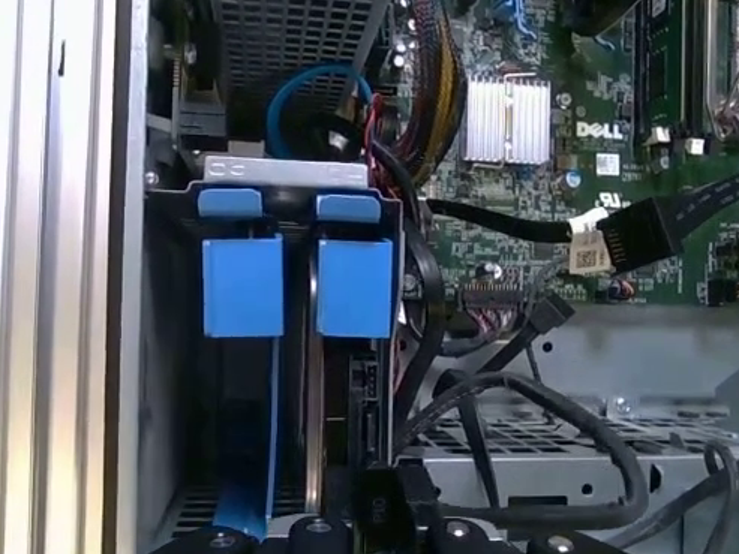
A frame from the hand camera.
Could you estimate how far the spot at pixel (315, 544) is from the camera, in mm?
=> 104
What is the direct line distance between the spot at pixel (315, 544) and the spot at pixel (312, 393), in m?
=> 0.062
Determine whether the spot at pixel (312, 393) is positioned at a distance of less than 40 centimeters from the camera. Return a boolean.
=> true
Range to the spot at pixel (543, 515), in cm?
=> 22.3
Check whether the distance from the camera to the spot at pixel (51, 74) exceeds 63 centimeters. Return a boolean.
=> false
